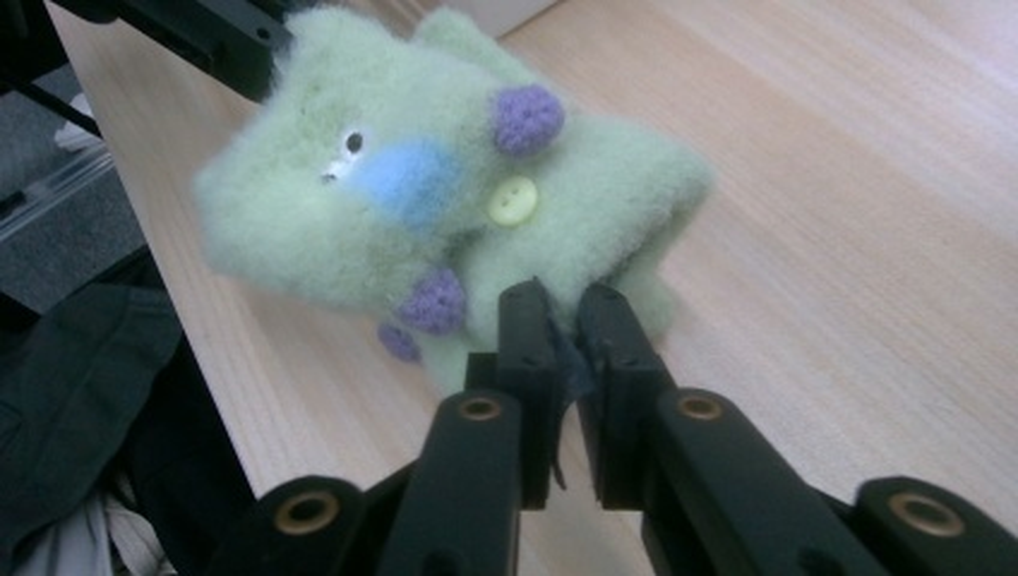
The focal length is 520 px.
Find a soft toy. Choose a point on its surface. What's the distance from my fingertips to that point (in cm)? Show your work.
Where the fingertips would meet: at (548, 328), depth ≈ 11.2 cm
Soft toy: at (418, 186), depth ≈ 10.7 cm
Ahead = object depth − fingertip depth = 10.7 − 11.2 = -0.5 cm
Right of the fingertips ≈ -2.7 cm
Down from the fingertips ≈ -3.0 cm
Distance = √(ahead² + right² + down²) = √((-0.5)² + (-2.7)² + (-3.0)²) = 4.1 cm
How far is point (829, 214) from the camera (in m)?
0.138
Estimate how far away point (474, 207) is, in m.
0.107
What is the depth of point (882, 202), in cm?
13.6
